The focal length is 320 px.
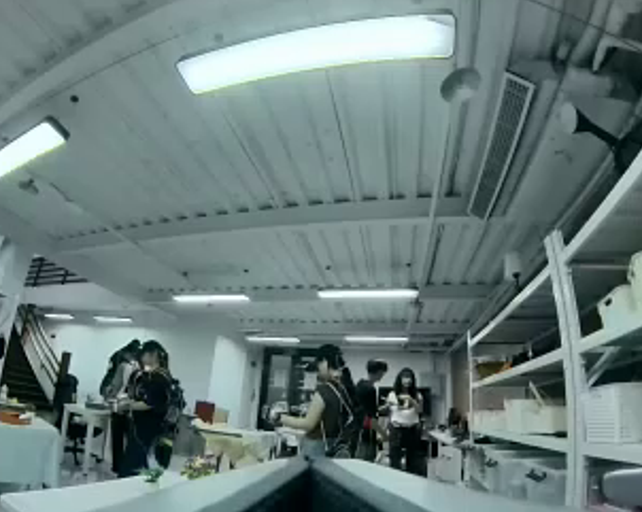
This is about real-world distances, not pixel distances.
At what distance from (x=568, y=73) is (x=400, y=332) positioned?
4912 mm

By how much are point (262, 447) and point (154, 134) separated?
8.015 ft

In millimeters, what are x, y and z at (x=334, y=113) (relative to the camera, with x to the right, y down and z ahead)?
(94, -936, 2051)

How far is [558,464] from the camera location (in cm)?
127.2

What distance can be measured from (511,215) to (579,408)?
1.64m

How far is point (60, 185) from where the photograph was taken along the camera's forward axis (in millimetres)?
2737

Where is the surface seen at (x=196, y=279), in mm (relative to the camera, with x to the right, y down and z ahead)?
(-1979, 348, 4887)

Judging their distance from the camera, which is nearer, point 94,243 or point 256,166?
point 256,166

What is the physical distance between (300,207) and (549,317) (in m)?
2.29

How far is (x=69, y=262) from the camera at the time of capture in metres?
4.05

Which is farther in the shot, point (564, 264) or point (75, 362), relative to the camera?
point (75, 362)

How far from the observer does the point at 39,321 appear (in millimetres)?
5312

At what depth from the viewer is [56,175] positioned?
2581 millimetres

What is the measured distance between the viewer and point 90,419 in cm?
291.1

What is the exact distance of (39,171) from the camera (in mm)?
2507

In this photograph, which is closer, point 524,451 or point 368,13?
point 368,13

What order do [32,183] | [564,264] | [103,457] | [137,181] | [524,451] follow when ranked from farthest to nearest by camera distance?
[103,457], [137,181], [32,183], [524,451], [564,264]

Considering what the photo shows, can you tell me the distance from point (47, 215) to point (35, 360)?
167.27 inches

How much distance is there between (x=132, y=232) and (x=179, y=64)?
104.84 inches

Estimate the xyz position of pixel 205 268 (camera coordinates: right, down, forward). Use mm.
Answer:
(-1680, 165, 4489)

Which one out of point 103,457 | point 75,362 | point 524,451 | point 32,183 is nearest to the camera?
point 524,451

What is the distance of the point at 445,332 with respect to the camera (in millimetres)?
5583

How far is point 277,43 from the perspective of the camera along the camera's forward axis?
1.25 m
